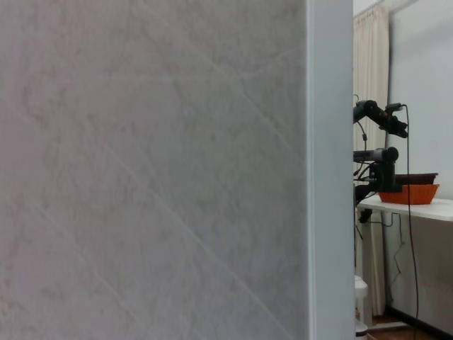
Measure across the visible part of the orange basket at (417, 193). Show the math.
Real size ≈ 25.7 cm
Opposite edges: (379, 194), (434, 194)
Size in the image = 434 − 379 = 55 px
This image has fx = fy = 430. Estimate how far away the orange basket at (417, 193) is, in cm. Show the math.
Distance = focal length × real size / size in the image = 430 × 25.7 / 55 = 200.9 cm
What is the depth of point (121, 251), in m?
0.460
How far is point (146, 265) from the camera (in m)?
0.467
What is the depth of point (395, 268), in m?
2.778
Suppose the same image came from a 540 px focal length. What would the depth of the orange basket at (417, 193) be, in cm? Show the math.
Distance = focal length × real size / size in the image = 540 × 25.7 / 55 = 252.3 cm
